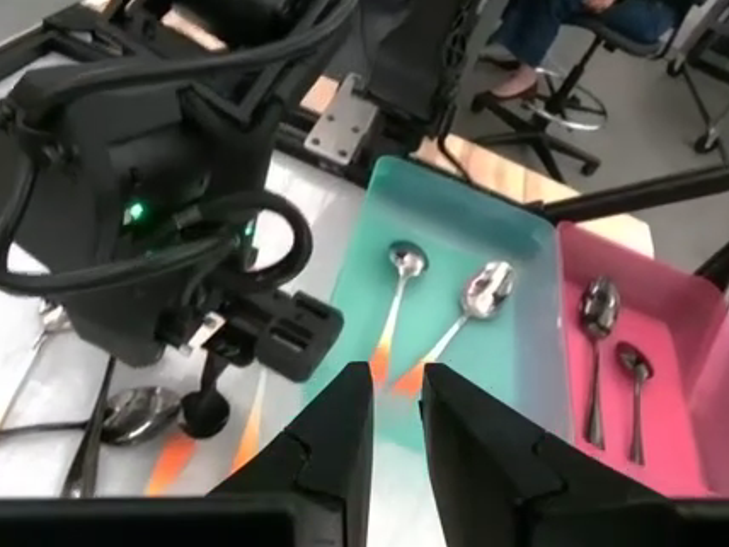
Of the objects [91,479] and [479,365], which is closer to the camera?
[91,479]

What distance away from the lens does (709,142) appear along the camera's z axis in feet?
10.715

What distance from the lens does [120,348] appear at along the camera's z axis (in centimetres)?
25.1

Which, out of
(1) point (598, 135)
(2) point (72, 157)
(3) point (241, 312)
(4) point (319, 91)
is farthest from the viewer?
(1) point (598, 135)

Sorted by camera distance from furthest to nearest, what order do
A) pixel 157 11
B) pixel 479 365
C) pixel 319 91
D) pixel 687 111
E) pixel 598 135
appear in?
1. pixel 687 111
2. pixel 598 135
3. pixel 319 91
4. pixel 479 365
5. pixel 157 11

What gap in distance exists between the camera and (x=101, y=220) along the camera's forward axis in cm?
19.0

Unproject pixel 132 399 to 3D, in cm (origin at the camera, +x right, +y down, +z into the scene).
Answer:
(-14.8, 8.0, 34.2)

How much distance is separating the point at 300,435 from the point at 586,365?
0.490 meters

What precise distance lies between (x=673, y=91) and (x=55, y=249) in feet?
14.195

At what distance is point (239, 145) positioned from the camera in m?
0.220

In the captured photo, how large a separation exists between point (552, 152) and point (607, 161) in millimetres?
330

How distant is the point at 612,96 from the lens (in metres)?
3.322

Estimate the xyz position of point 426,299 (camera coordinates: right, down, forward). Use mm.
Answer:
(55, 23, 495)

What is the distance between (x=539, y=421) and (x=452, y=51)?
1.018 feet

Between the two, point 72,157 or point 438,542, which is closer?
point 72,157

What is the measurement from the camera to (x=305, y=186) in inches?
21.67

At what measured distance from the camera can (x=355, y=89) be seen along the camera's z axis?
0.670 meters

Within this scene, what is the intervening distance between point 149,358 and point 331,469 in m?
0.216

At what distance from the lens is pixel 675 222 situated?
257.9 cm

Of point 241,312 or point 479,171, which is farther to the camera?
point 479,171

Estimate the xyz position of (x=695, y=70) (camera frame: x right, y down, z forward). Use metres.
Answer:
(2.321, -1.419, 3.963)

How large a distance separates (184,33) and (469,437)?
22.5 centimetres

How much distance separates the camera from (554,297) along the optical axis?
470 millimetres
